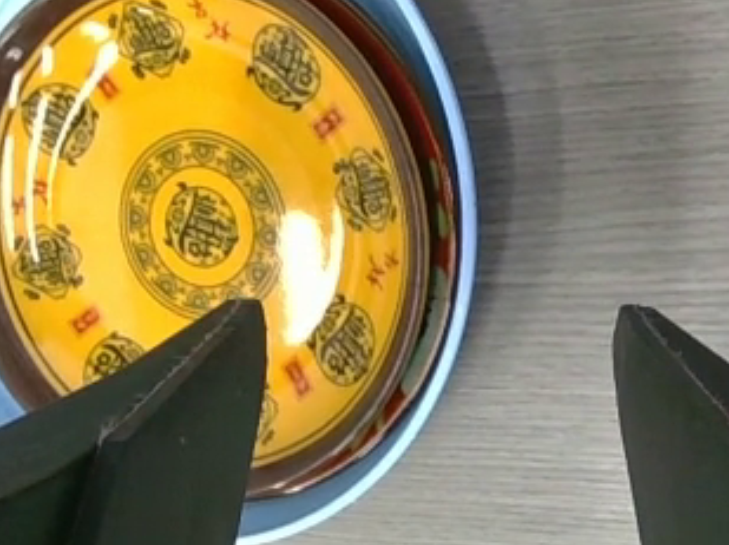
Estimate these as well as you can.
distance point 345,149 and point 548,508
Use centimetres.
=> about 11.4 centimetres
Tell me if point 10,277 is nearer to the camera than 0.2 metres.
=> no
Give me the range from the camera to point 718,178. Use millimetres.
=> about 223 millimetres
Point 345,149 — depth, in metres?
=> about 0.242 metres
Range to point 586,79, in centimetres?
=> about 23.2 centimetres
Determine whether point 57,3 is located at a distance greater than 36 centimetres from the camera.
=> no
